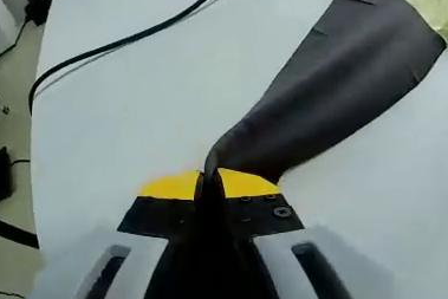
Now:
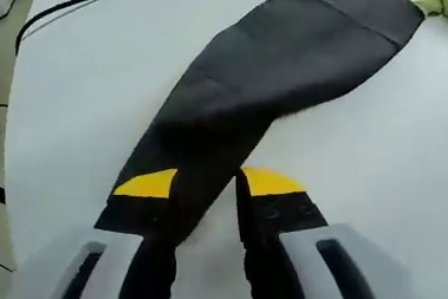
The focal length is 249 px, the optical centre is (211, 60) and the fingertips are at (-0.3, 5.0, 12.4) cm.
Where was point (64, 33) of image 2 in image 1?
[78, 93]
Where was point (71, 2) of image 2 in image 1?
[81, 57]
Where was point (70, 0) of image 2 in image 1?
[79, 54]
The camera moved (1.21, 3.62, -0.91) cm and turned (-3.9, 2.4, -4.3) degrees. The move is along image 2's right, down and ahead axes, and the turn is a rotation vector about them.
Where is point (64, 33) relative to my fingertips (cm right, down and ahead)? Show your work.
In image 1: (78, 93)
Lens distortion: too large to triangulate
Depth ≈ 24.7 cm
Right of the camera ≈ -16.7 cm
Down from the camera ≈ -3.0 cm
Offset = (right, down, depth) - fingertips = (-16.7, -3.0, 24.7) - (-0.3, 5.0, 12.4) = (-16.4, -8.0, 12.3) cm
Between the fingers? no
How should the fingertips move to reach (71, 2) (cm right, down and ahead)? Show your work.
In image 1: (81, 57)
Lens distortion: too large to triangulate
Depth ≈ 27.9 cm
Right of the camera ≈ -18.0 cm
Down from the camera ≈ -7.4 cm
Offset = (right, down, depth) - fingertips = (-18.0, -7.4, 27.9) - (-0.3, 5.0, 12.4) = (-17.7, -12.4, 15.5) cm
Between the fingers? no
